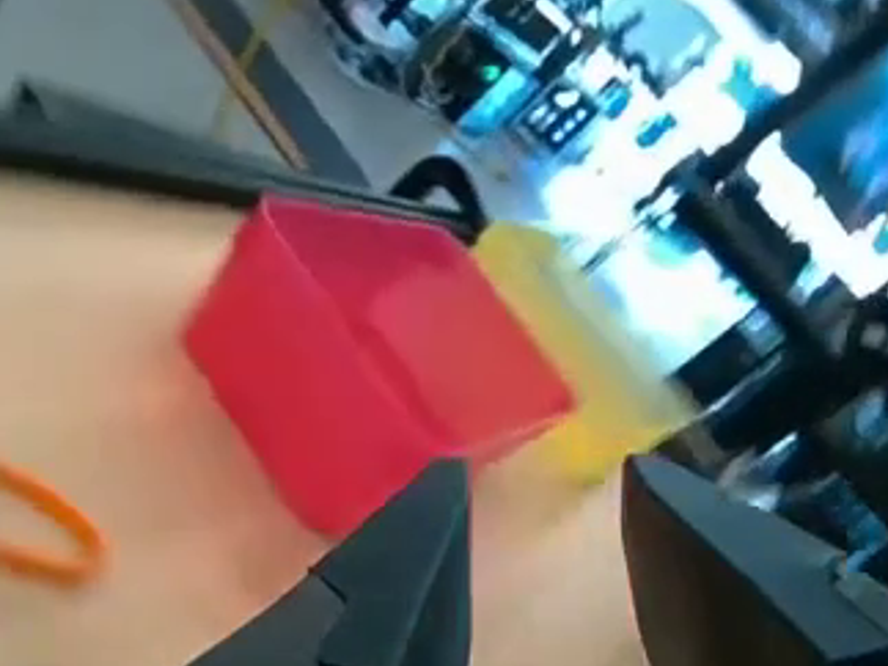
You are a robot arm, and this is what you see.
- In which direction and by how much should the end effector translate sideways to align with the red basket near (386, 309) (inches)?
- Estimate: 2.1 in left.
- Estimate how much forward motion is left before the fingertips draw even with the red basket. Measure in inches.
- 15.3 in more.
